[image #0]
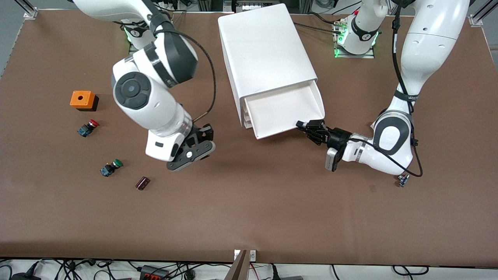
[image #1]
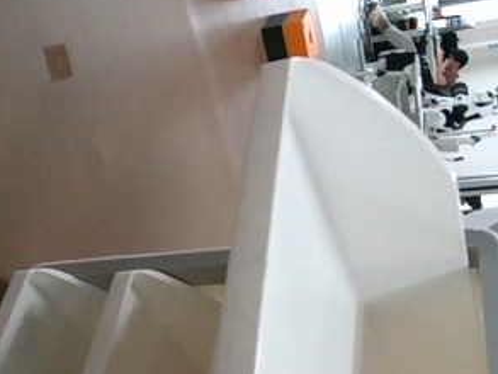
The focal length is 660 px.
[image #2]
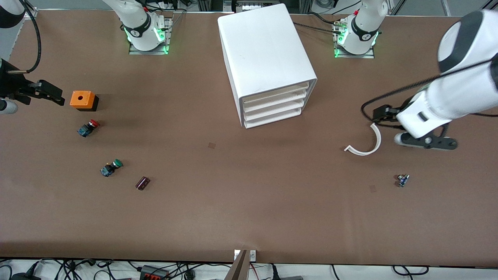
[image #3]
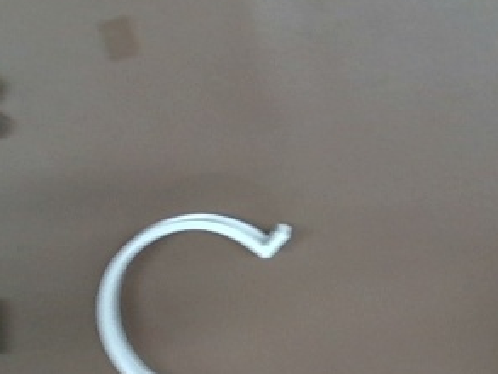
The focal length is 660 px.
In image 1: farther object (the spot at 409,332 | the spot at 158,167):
The spot at 158,167.
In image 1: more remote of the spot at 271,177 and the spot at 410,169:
The spot at 410,169.
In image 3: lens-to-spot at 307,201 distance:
0.522 metres.
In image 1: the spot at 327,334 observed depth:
0.295 metres.
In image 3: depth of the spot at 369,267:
0.530 metres.
